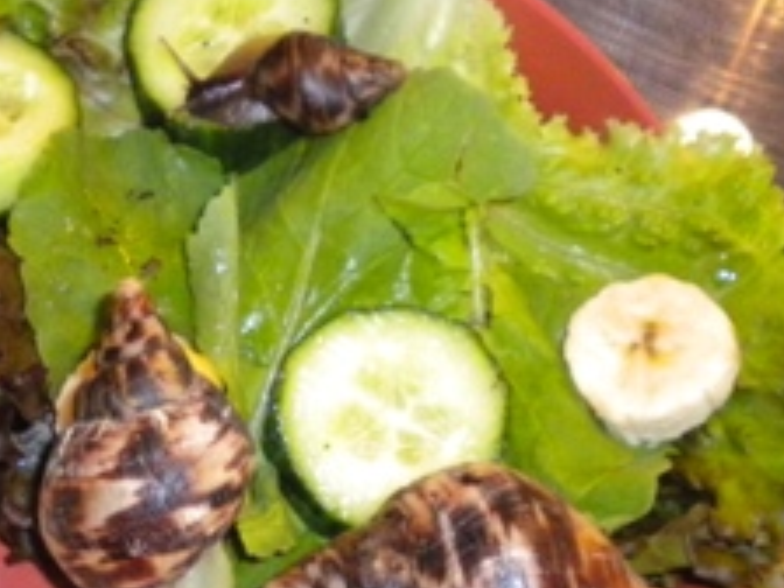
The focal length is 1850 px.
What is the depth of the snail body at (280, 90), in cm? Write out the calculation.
Edge pixels: (185, 77), (405, 77)
Real size: about 4.7 cm
Size in pixels = 405 - 185 = 220 px
Depth = focal length * real size / size in pixels = 1850 * 4.7 / 220 = 39.5 cm
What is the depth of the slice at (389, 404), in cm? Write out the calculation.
Edge pixels: (285, 460), (493, 360)
Real size: about 4.9 cm
Size in pixels = sqrt((493 - 285)^2 + (460 - 360)^2) = 231 px
Depth = focal length * real size / size in pixels = 1850 * 4.9 / 231 = 39.2 cm
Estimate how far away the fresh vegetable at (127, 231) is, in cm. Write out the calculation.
Edge pixels: (60, 137), (59, 388)
Real size: about 5.5 cm
Size in pixels = sqrt((60 - 59)^2 + (388 - 137)^2) = 251 px
Depth = focal length * real size / size in pixels = 1850 * 5.5 / 251 = 40.5 cm
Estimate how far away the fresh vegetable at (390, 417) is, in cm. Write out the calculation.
Edge pixels: (285, 459), (491, 359)
Real size: about 4.8 cm
Size in pixels = sqrt((491 - 285)^2 + (459 - 359)^2) = 229 px
Depth = focal length * real size / size in pixels = 1850 * 4.8 / 229 = 38.8 cm
